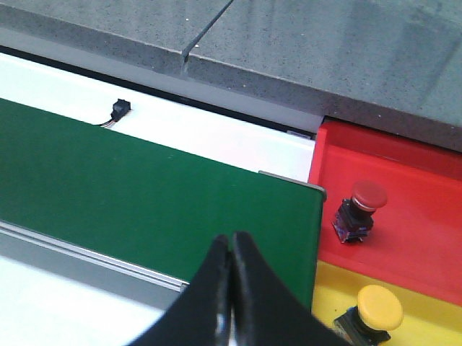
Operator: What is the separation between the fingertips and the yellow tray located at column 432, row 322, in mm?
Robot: 354 mm
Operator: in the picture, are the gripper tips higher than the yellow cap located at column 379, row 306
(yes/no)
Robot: Yes
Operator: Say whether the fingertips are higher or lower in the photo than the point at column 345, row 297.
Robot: Higher
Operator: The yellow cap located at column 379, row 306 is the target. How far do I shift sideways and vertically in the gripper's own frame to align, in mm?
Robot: Right 122 mm, then down 145 mm
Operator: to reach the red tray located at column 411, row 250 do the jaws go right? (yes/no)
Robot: Yes
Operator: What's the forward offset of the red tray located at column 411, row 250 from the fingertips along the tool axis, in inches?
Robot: 10.8 in
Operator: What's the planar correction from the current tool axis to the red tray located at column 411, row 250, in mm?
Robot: Right 216 mm, then down 178 mm
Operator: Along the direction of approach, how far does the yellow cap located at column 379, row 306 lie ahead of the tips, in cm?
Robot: 14.1 cm
